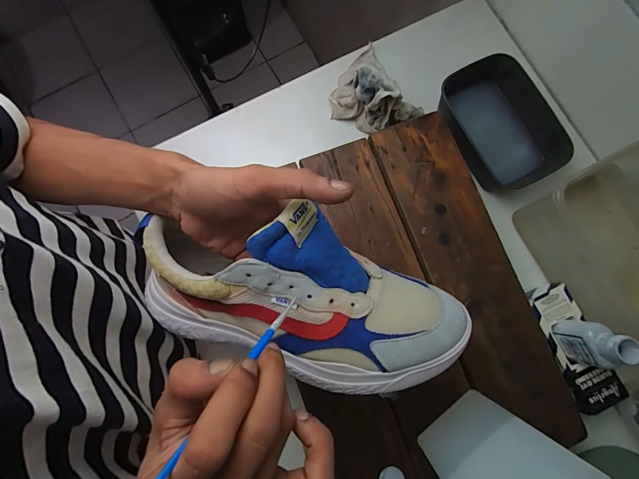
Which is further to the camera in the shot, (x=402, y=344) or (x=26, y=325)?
(x=402, y=344)

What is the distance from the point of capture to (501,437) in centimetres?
27.3

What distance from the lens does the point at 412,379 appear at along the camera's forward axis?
0.260m

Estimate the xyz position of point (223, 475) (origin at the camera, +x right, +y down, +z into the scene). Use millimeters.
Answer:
(-43, 107, 146)

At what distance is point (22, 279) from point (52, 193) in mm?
120

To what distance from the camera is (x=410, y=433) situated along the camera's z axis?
358 mm

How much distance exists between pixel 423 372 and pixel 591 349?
219mm

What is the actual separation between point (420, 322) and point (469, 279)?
16.0 cm

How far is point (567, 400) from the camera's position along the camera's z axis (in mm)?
364

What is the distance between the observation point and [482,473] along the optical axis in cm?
25.8

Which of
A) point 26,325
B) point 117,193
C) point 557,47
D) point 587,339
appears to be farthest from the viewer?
point 557,47

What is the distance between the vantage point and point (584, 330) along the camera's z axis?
1.161ft

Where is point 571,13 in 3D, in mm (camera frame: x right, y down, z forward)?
(356, -319, 466)

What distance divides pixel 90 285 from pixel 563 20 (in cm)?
67.3

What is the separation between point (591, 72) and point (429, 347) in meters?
0.541

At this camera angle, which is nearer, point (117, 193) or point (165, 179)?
point (165, 179)

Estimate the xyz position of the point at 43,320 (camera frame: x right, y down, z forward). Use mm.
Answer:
(-177, 52, 204)

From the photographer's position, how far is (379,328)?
258 mm

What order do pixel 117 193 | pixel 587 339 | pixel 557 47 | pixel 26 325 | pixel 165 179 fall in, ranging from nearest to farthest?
pixel 26 325 < pixel 165 179 < pixel 117 193 < pixel 587 339 < pixel 557 47

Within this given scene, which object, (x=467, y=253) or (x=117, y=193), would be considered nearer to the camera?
(x=117, y=193)

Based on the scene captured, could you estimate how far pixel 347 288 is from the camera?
0.853ft

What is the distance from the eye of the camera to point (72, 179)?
0.890 ft

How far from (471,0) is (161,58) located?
122.2cm
